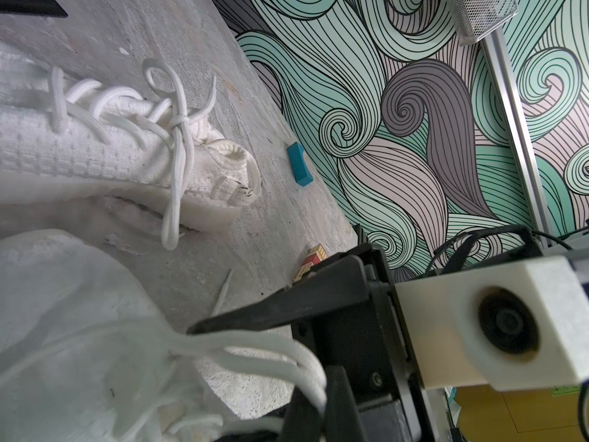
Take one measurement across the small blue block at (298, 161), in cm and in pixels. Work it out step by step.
True size ≈ 8.0 cm
Opposite edges: (293, 144), (306, 184)
Size in pixels = √((306 - 293)² + (184 - 144)²) = 42 px
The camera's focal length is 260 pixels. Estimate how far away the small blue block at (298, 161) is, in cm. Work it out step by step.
Distance from the camera = focal length × true size / size in pixels = 260 × 8.0 / 42 = 49.5 cm
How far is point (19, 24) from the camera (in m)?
0.182
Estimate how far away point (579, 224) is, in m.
0.667
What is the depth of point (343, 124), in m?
0.636
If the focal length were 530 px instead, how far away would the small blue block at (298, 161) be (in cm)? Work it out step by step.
Distance from the camera = focal length × true size / size in pixels = 530 × 8.0 / 42 = 101.0 cm
